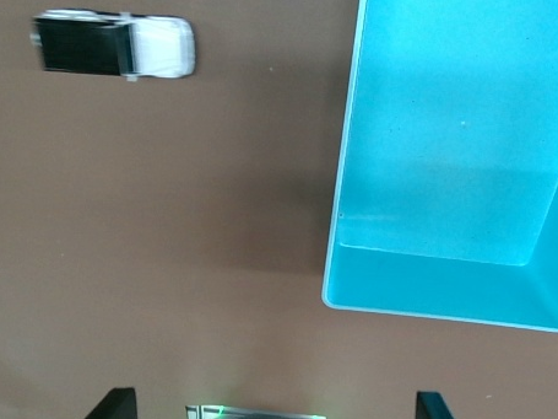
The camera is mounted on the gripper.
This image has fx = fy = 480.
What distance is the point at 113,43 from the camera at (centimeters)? 38.1 centimetres
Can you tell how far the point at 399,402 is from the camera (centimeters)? 61.6 centimetres
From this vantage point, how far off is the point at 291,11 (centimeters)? 42.9 centimetres
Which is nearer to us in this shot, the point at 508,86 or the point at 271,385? the point at 508,86
